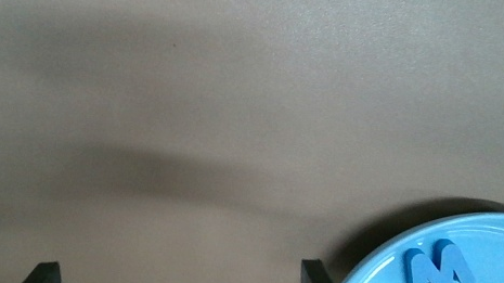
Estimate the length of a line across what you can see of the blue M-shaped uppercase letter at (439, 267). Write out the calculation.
Physical size: about 3.5 cm
Edges: (406, 277), (464, 260)
Size in pixels = sqrt((464 - 406)^2 + (277 - 260)^2) = 60 px
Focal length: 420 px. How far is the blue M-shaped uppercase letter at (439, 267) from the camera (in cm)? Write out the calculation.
Depth = focal length * physical size / size in pixels = 420 * 3.5 / 60 = 24.5 cm
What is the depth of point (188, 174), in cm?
25.5
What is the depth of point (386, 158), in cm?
25.0
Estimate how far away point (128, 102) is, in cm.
24.6
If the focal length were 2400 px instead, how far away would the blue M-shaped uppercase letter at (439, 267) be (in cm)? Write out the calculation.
Depth = focal length * physical size / size in pixels = 2400 * 3.5 / 60 = 140.0 cm
